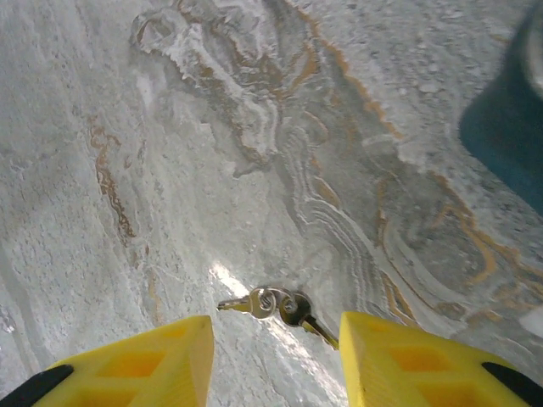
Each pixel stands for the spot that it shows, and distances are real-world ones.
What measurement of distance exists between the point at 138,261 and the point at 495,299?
0.524 feet

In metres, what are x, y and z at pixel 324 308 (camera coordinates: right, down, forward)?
(0.022, 0.044, 0.140)

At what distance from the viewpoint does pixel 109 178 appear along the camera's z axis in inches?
7.00

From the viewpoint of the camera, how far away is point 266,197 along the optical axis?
5.81 inches

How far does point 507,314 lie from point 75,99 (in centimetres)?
22.9

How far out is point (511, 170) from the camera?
115mm

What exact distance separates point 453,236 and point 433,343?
0.211 ft

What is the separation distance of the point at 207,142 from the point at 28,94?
0.128 meters

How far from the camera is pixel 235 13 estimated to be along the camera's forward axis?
0.495 ft

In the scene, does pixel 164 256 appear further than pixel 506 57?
Yes

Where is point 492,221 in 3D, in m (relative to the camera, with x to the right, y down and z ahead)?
(0.080, 0.006, 0.119)

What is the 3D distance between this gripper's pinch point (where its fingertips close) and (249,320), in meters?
0.062

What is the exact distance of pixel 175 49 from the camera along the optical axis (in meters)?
0.162

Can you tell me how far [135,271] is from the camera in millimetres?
173

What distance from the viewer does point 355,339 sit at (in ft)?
0.252

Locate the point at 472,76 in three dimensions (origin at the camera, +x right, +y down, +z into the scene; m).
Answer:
(0.073, -0.047, 0.120)

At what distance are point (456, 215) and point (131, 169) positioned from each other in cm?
15.2

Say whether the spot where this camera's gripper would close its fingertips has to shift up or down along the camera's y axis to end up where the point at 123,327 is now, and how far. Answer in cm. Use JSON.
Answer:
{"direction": "down", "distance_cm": 3.1}

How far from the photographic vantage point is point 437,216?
125 mm

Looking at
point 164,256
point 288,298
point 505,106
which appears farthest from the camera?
point 164,256

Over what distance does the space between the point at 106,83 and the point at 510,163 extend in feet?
0.625

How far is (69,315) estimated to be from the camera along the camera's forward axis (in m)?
0.190

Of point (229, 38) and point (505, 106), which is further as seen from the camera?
point (229, 38)

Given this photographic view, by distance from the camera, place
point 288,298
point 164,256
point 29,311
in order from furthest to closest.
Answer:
point 29,311
point 164,256
point 288,298

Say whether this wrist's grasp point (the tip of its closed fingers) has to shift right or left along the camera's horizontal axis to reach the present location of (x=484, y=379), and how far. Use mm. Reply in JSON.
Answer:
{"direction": "right", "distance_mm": 37}

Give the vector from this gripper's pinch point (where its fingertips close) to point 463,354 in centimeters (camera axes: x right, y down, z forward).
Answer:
(3.8, -0.5, -2.7)
